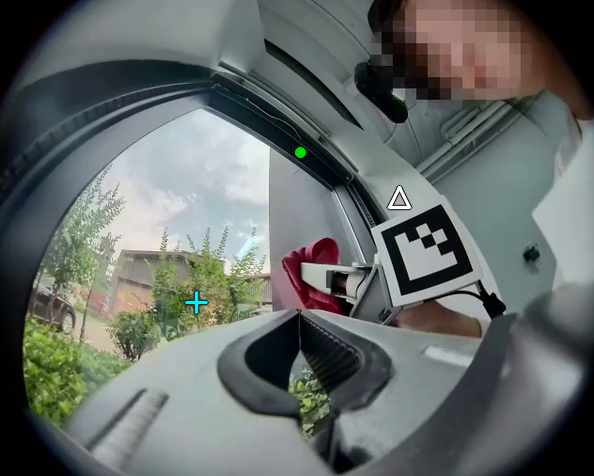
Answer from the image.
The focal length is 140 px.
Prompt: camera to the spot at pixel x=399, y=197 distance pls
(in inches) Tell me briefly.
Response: Maybe 18.9 inches.

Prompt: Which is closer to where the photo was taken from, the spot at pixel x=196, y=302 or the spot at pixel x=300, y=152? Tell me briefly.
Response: The spot at pixel x=300, y=152.

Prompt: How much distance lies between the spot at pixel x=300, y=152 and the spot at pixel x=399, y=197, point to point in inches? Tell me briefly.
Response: 16.9 inches or so.

